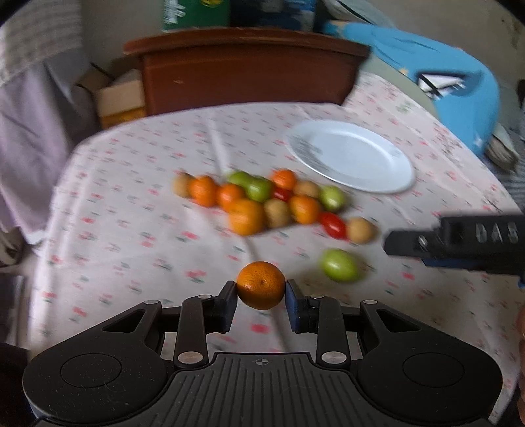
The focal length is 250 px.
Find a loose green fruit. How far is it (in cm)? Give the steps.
Position in the image: (340, 265)
Opposite edges: (340, 249), (340, 282)
Apparent size = 282 − 249 = 33 px
Actual size ≈ 2.8 cm
Distance from the camera = focal length × actual size / apparent size = 250 × 2.8 / 33 = 21.2 cm
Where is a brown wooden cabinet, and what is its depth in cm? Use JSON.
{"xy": [243, 76], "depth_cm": 40.7}
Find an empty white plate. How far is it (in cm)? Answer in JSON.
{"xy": [351, 158], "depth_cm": 34.4}
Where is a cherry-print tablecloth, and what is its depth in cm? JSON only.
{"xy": [131, 250], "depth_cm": 21.2}
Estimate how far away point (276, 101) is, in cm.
47.0
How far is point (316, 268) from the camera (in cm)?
21.4
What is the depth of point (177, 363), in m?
0.058
